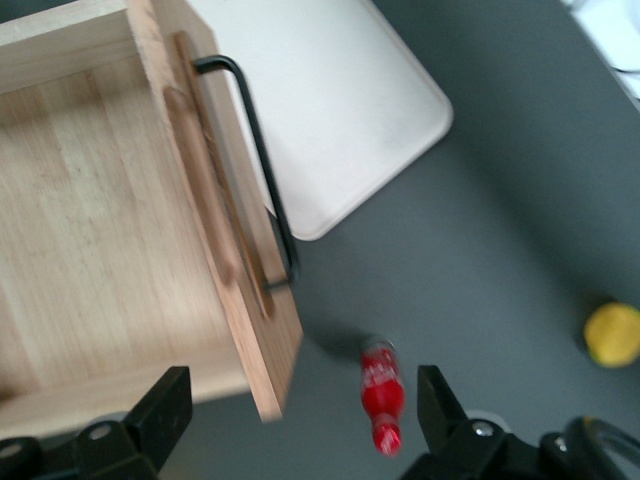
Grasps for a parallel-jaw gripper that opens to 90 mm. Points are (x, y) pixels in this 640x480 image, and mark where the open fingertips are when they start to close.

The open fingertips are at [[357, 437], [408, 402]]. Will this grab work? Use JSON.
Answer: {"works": true}

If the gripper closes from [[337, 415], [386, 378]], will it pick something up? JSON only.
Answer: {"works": false, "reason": "misses"}

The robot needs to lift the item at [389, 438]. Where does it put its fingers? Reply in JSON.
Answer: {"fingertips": [[359, 431], [406, 408]]}

